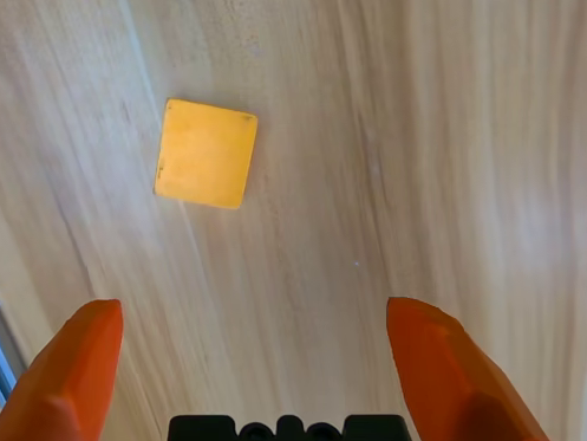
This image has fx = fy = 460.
Prompt: Would you mind estimating how wide the cube is (millimetres)? Roughly is fine. Leave out the unit.
Response: 38

